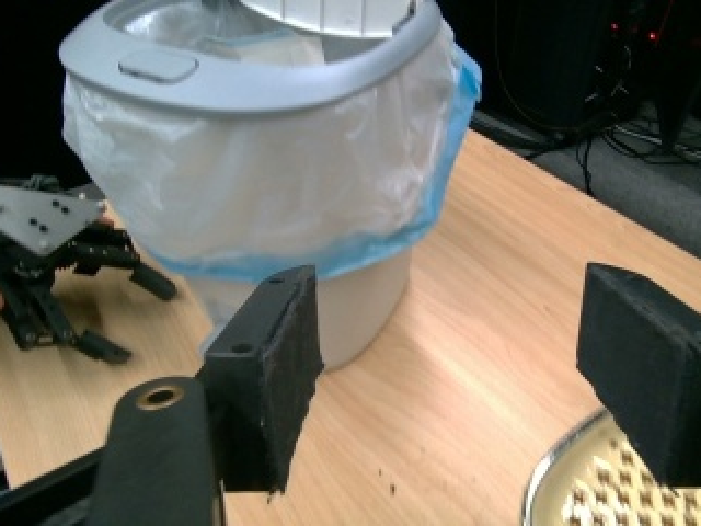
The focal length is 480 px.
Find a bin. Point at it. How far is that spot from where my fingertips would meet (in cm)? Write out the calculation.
Where the fingertips would meet: pixel (446, 290), depth ≈ 11.2 cm
Bin: pixel (274, 187), depth ≈ 24.3 cm
Ahead = object depth - fingertip depth = 24.3 - 11.2 = 13.1 cm
Right of the fingertips ≈ -7.7 cm
Down from the fingertips ≈ -4.5 cm
Distance = √(ahead² + right² + down²) = √(13.1² + (-7.7)² + (-4.5)²) = 15.8 cm
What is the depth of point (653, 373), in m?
0.074
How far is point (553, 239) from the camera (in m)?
0.519
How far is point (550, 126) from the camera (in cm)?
180.5
